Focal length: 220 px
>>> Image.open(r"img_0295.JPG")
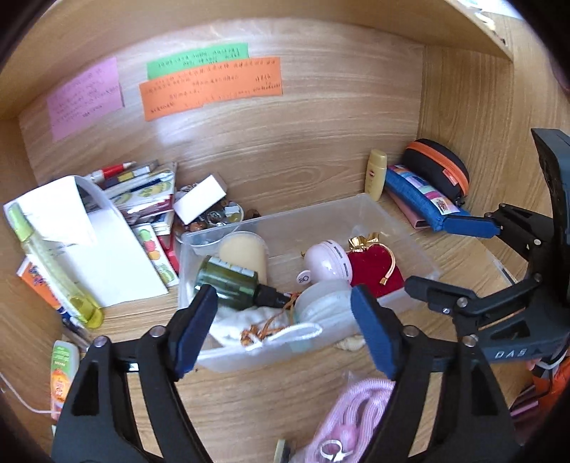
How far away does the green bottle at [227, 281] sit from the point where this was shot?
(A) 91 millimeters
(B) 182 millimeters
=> B
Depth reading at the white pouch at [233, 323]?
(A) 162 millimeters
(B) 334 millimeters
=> A
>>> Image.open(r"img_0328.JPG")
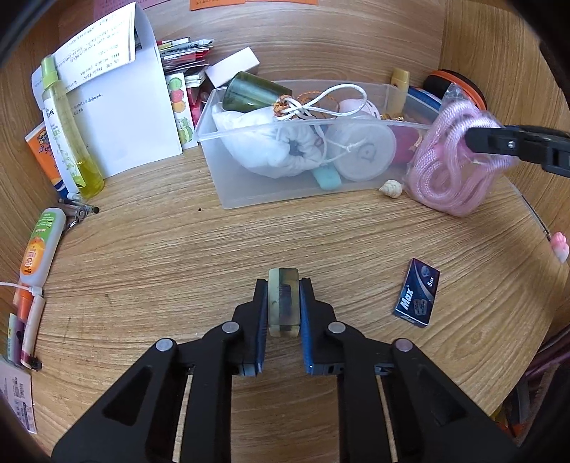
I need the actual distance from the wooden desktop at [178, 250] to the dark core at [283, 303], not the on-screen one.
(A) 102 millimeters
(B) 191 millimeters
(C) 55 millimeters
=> A
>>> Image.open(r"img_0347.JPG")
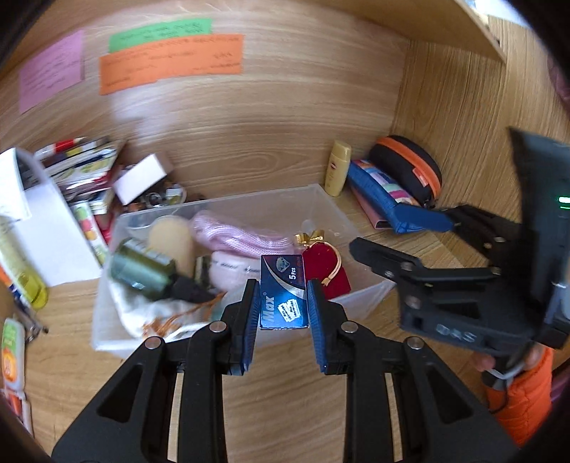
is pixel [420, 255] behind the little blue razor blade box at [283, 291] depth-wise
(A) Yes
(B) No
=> A
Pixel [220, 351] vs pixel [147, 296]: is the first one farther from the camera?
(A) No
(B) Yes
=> A
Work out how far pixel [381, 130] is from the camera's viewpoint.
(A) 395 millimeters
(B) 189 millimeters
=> A
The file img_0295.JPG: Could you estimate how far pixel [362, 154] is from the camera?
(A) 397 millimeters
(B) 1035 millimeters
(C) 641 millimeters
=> A
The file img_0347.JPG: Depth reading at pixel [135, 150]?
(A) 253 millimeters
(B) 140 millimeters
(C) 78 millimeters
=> A
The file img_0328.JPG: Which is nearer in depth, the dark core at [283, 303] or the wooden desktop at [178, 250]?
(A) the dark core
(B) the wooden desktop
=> A
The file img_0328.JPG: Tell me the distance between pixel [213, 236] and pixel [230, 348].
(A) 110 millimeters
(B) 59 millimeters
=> A
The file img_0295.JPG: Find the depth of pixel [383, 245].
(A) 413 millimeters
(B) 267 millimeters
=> B
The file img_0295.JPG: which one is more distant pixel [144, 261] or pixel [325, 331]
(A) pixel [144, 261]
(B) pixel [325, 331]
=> A
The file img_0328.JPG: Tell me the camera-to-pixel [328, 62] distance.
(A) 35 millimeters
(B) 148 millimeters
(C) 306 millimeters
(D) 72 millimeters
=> C
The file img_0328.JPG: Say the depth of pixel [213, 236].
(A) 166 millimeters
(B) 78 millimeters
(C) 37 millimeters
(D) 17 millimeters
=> A
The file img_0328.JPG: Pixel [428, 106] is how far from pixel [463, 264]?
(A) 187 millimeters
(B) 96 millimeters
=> A
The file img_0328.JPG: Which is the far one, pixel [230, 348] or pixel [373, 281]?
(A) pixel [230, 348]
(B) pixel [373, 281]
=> B
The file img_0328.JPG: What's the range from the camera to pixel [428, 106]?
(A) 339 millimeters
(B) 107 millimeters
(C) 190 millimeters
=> C
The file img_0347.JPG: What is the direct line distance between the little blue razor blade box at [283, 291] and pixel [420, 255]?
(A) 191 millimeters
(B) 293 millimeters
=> B
